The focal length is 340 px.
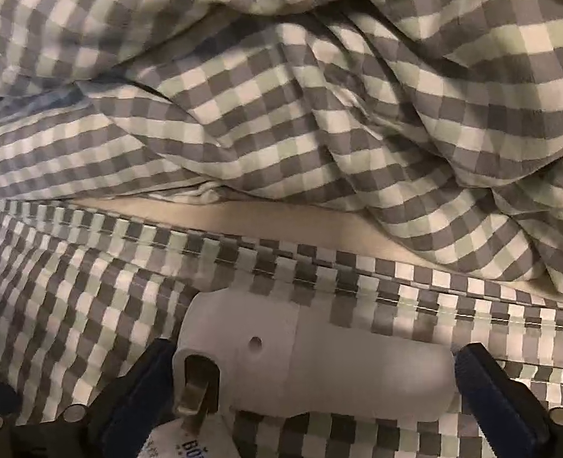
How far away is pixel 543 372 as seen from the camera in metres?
0.11

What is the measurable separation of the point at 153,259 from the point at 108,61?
0.10m

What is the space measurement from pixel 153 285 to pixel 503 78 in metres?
0.16

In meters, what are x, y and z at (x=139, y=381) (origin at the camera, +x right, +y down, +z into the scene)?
(-0.041, 0.042, 0.082)

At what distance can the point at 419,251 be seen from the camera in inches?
5.77

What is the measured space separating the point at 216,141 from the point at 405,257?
0.10m

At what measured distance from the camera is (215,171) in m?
0.16

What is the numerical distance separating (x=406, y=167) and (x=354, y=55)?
0.175ft

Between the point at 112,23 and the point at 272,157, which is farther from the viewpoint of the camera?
the point at 272,157

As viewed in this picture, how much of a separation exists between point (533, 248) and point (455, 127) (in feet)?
0.26

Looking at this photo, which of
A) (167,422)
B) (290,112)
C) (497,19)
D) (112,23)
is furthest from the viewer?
(290,112)

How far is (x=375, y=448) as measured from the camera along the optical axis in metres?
0.11

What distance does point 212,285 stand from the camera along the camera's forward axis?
14.8 centimetres

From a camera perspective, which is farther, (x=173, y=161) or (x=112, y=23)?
(x=173, y=161)

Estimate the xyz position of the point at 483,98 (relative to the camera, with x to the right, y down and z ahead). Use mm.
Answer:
(68, -46, 94)

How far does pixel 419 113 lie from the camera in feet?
0.39

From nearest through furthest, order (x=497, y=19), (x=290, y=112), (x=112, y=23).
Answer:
1. (x=497, y=19)
2. (x=112, y=23)
3. (x=290, y=112)

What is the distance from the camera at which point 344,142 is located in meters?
0.14

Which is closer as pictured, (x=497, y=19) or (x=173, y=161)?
(x=497, y=19)

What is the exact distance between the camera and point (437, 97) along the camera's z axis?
0.360 ft

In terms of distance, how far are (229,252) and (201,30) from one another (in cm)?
10.2

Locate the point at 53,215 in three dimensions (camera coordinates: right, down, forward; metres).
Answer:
(-0.147, -0.011, 0.180)

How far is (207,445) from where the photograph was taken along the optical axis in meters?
0.11
